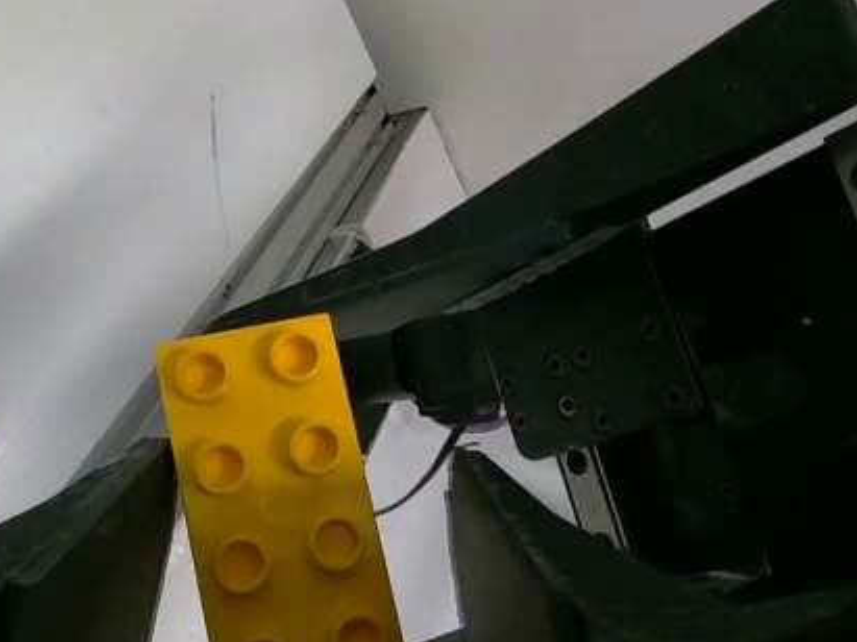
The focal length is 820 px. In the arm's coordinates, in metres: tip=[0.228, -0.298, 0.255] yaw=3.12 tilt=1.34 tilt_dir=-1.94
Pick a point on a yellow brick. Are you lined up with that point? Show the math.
Yellow brick: pixel (286, 549)
Going straight down, the gripper lands at: (306, 461)
Gap right in the image ~ -0.009 m
Gap up in the image ~ -0.016 m
Image right, in the arm's axes = (cos(yaw), sin(yaw)) = (cos(3.12), sin(3.12)) = (-1.000, 0.022)
Image up, in the arm's axes = (-sin(yaw), cos(yaw)) = (-0.022, -1.000)
Move = gap right * image right + gap up * image up = -0.009 * (-1.000, 0.022) + (-0.016) * (-0.022, -1.000) = (0.009, 0.016) m
New position = tip + move = (0.228, -0.298) + (0.009, 0.016) = (0.237, -0.282) m
Length of the move = sqrt(0.009**2 + 0.016**2) = 0.018 m
Lined up (within 0.02 m)? 0.018 < 0.02, so yes
